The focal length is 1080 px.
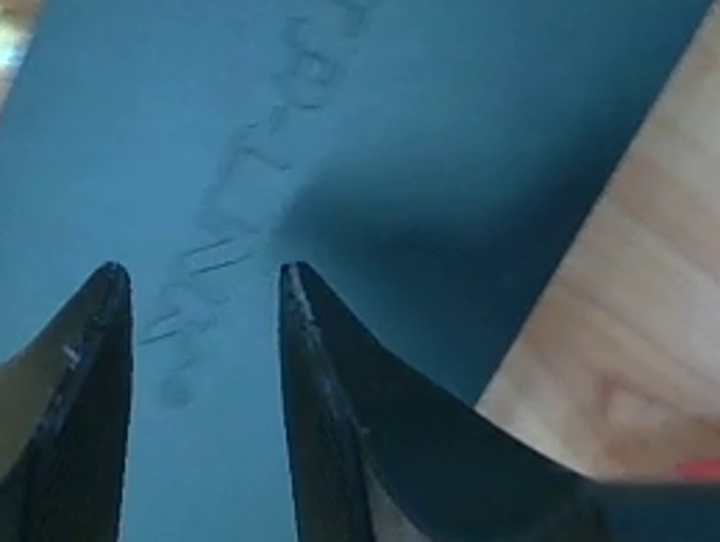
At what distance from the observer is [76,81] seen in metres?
0.182

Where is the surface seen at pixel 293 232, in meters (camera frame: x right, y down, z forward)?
(-0.011, -0.007, 0.178)

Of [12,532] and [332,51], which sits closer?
[12,532]

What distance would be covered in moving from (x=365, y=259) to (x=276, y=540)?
0.172ft

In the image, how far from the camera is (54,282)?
0.191 meters

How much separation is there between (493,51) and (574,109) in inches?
0.57

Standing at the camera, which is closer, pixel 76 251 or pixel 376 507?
pixel 376 507

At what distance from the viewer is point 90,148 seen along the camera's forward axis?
0.184 meters

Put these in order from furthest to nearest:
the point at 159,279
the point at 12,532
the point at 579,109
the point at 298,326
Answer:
the point at 159,279
the point at 579,109
the point at 298,326
the point at 12,532

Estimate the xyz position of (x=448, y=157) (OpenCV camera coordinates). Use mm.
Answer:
(13, -18, 169)

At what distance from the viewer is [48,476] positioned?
0.080 meters

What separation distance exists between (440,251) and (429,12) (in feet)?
0.122

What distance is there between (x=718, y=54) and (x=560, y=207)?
0.134 ft

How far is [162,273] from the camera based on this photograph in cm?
18.5

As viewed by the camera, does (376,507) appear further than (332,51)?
No

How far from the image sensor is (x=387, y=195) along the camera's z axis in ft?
0.566

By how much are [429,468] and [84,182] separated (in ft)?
0.389

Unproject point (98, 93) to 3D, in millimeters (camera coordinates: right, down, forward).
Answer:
(-45, -31, 181)

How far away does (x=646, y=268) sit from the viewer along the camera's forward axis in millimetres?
191

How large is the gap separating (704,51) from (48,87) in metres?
0.111

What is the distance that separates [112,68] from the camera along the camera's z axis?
7.07 inches

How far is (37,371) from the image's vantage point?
0.102 meters

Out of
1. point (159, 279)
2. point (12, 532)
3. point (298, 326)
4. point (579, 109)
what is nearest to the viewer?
point (12, 532)
